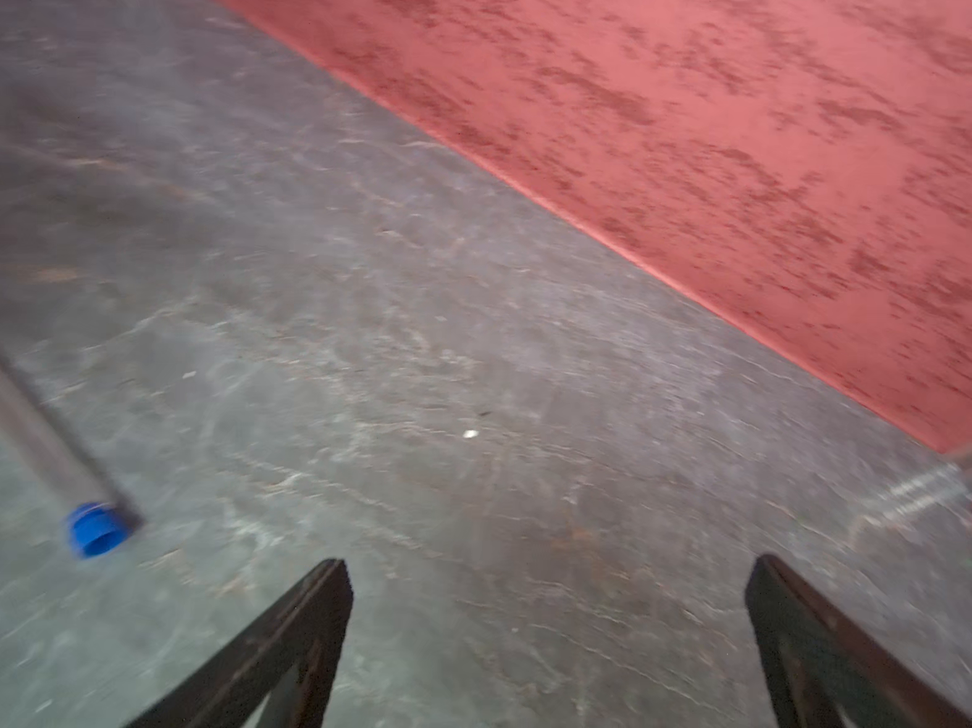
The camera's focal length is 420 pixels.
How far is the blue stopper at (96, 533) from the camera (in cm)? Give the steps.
Actual size ≈ 2.3 cm
Opposite edges: (79, 506), (108, 551)
Size in the image = √((108 − 79)² + (551 − 506)²) = 54 px
Depth = focal length × actual size / size in the image = 420 × 2.3 / 54 = 17.9 cm
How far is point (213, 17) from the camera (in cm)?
49.6
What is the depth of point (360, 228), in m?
0.370
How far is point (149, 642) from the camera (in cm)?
18.1
